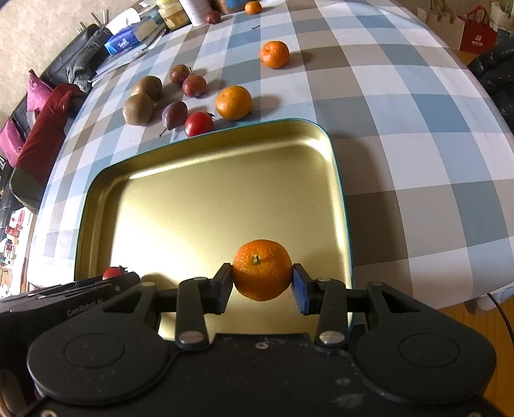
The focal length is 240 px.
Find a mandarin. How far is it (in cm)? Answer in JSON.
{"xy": [262, 269], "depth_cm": 12.5}
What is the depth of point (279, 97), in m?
0.277
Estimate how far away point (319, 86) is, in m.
0.268
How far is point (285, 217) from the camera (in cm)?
21.6
